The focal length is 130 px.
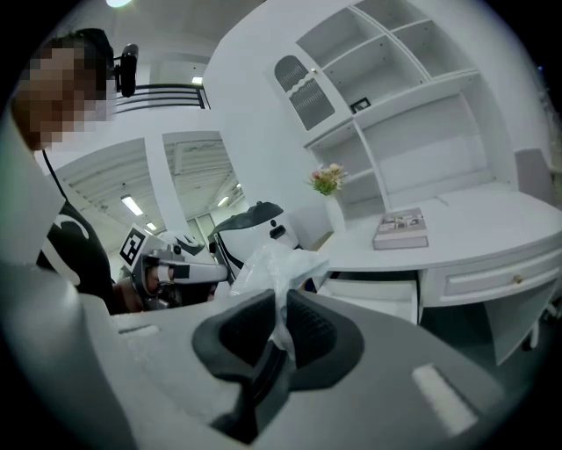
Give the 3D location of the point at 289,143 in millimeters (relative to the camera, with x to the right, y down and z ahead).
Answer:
(66, -710, 1052)

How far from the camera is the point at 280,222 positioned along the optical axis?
39.53 inches

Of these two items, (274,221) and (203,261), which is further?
(274,221)

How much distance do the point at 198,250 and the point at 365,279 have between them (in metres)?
0.80

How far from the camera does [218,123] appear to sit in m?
1.61

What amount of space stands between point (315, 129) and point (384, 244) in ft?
2.09

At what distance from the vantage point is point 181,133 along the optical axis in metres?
1.25

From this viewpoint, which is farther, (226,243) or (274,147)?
(274,147)

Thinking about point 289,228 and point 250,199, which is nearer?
point 289,228

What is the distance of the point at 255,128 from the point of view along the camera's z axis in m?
1.21

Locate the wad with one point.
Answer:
[274, 261]

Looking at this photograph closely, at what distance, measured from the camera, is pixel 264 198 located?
147.9cm

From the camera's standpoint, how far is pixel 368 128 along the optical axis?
2.060 feet

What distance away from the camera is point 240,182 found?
1.69 m

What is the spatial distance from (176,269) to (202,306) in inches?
4.83

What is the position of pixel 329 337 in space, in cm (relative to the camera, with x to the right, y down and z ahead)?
(2.6, 6.1, 5.7)

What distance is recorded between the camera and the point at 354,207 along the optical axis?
86.8 cm

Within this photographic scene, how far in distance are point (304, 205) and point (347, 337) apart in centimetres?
116.6
